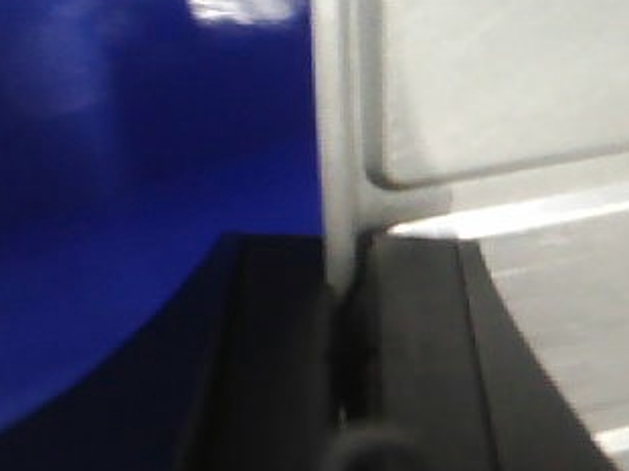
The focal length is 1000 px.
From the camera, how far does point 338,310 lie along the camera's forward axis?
0.11m

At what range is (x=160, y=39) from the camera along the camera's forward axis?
1.015 ft

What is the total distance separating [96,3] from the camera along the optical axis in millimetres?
306

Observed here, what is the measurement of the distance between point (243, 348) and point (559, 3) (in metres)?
0.06

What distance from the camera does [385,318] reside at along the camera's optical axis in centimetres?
9.9

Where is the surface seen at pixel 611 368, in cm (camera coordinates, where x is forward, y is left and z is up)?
(15.5, -4.5, -2.0)

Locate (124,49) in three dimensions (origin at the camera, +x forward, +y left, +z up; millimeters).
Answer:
(308, 60, 58)

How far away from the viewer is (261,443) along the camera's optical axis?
3.27 inches

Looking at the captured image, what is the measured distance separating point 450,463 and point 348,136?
49 millimetres

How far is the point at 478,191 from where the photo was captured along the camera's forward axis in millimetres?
131

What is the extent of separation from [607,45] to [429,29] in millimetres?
25

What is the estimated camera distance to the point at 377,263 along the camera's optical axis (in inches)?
4.34

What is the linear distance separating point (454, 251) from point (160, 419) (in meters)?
0.05

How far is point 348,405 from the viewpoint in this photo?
10.0 cm

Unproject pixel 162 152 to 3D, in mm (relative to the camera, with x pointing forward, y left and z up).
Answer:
(316, 48, 26)

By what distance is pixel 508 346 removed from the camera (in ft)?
0.32

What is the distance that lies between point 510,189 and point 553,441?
57 mm
